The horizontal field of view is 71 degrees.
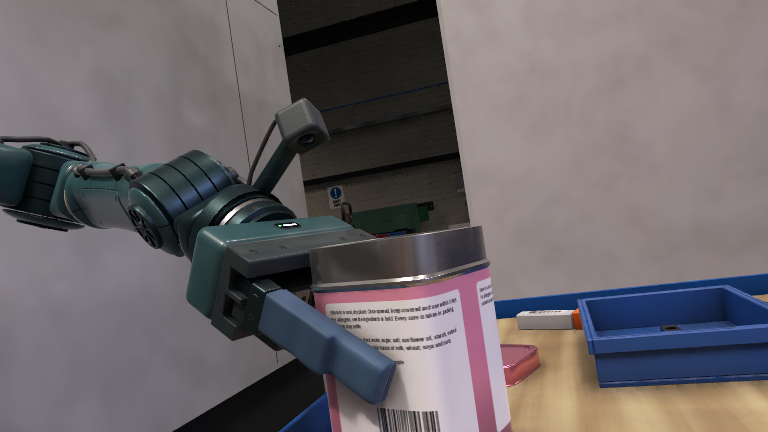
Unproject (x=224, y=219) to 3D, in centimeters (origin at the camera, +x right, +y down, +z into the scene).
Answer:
(-9.6, 0.2, 32.3)

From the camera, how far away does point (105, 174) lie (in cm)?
43.5

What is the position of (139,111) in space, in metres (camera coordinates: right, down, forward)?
(-0.565, -0.241, 1.238)

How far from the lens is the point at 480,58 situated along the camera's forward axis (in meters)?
1.23

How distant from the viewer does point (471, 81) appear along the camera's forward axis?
48.65 inches

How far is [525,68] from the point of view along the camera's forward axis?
1199 mm

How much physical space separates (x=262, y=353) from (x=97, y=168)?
1173 millimetres

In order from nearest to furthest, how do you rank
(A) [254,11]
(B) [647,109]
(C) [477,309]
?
(C) [477,309] → (B) [647,109] → (A) [254,11]

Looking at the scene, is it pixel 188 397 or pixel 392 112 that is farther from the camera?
pixel 392 112

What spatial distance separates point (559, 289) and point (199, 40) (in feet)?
3.83

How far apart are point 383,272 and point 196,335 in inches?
46.94

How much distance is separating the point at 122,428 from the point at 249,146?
0.90 metres

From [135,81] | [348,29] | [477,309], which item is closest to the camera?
[477,309]

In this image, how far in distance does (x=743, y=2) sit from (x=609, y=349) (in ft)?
3.31

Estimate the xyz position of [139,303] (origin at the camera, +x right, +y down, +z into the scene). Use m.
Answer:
(-0.525, 0.188, 1.150)

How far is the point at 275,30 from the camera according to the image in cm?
198.2

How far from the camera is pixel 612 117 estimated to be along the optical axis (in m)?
1.15

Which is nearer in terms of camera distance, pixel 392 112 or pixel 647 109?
pixel 647 109

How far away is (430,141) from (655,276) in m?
8.03

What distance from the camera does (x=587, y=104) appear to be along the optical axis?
1162 millimetres

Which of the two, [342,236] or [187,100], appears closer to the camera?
[342,236]

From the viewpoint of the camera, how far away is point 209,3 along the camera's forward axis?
1586 millimetres

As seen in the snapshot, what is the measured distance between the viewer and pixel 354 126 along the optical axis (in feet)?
30.23
